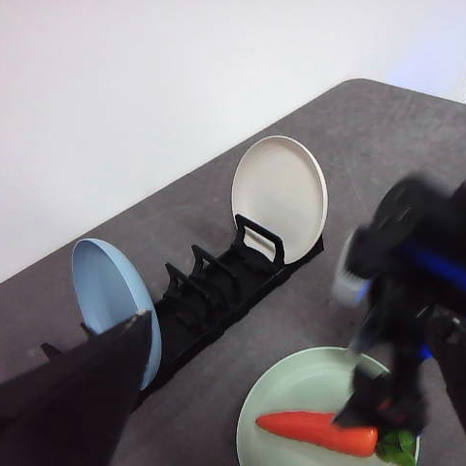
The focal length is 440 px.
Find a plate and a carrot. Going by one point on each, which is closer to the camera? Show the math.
Plate: pixel (285, 389), depth ≈ 54.9 cm
Carrot: pixel (313, 433), depth ≈ 48.9 cm
Compare the depths: 48.9 < 54.9
Answer: carrot
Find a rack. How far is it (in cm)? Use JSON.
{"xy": [225, 282], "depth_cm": 68.8}
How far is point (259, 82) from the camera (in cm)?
101.5
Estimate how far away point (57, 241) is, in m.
0.84
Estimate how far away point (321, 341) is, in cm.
60.5
